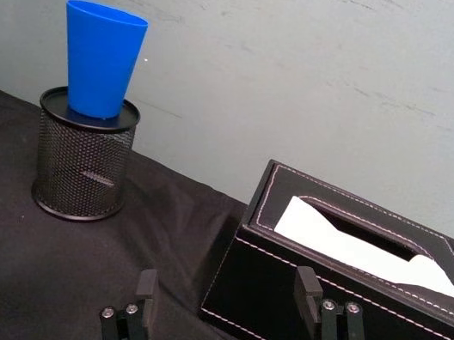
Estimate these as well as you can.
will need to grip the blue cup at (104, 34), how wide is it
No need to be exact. 50mm
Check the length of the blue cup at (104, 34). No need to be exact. 94mm
